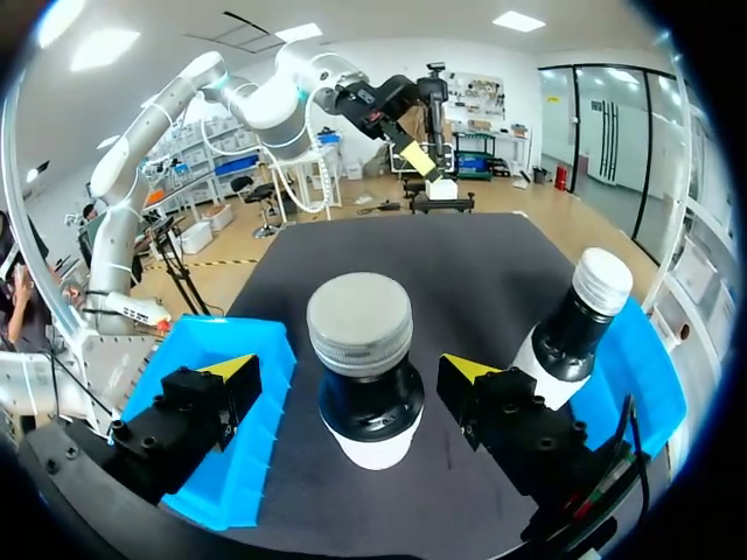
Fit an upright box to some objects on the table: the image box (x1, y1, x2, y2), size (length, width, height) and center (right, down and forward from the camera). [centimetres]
- black bottle: [307, 273, 424, 470]; [4.9, 4.8, 19.7]; [0.1, 9.3, 13.9] cm

